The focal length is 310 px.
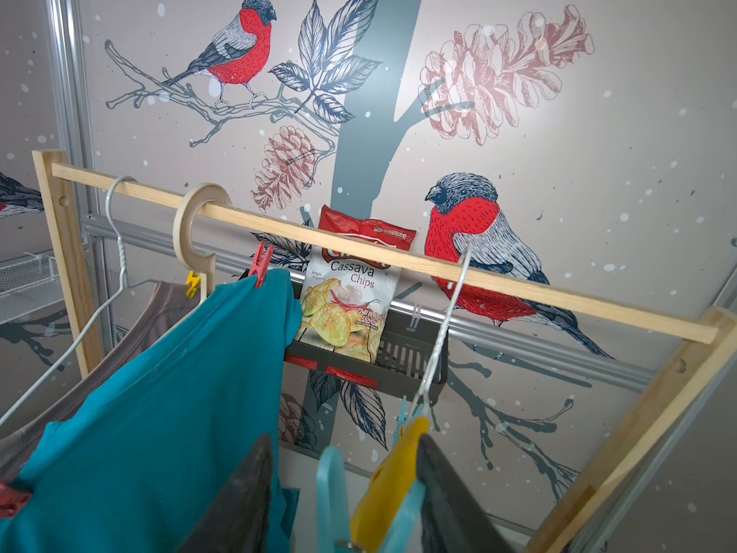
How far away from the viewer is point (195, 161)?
1.973 feet

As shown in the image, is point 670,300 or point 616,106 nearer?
point 616,106

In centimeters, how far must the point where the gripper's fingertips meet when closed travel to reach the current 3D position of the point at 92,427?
25.1

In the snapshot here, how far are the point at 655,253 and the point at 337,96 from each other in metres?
0.582

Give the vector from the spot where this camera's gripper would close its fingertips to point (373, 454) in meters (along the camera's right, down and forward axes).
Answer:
(0.016, 0.359, 0.678)

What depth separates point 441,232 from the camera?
59.2 cm

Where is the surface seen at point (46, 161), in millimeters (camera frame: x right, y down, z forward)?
(-315, -104, 275)

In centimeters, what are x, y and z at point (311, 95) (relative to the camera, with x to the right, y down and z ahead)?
(-10.3, -30.1, 54.1)

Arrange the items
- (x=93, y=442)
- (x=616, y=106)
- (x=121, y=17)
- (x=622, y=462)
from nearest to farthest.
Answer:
1. (x=93, y=442)
2. (x=622, y=462)
3. (x=616, y=106)
4. (x=121, y=17)

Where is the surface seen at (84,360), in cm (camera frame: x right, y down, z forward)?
(-36.3, 10.0, 36.6)

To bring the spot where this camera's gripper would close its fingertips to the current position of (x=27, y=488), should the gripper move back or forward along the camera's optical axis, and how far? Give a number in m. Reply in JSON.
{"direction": "forward", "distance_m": 0.094}

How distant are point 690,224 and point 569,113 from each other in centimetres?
24.9

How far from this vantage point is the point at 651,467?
0.616 meters

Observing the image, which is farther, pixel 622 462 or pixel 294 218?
pixel 294 218

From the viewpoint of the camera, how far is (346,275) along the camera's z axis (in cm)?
53.8

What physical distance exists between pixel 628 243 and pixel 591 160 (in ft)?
0.480

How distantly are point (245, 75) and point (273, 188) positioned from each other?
7.47 inches

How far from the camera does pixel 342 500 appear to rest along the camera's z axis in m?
0.084

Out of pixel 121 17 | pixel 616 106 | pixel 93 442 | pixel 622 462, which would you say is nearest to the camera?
pixel 93 442

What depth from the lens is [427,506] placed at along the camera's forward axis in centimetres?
7.5

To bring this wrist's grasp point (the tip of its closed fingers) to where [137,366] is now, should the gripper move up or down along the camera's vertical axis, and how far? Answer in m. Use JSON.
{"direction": "down", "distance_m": 0.022}

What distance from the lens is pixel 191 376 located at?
32.0cm

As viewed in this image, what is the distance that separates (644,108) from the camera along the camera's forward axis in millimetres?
484

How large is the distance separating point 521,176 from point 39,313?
39.07 inches

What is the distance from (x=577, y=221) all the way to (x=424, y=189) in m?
0.257

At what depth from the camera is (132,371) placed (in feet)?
0.809

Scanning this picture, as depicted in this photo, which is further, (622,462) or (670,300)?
(670,300)
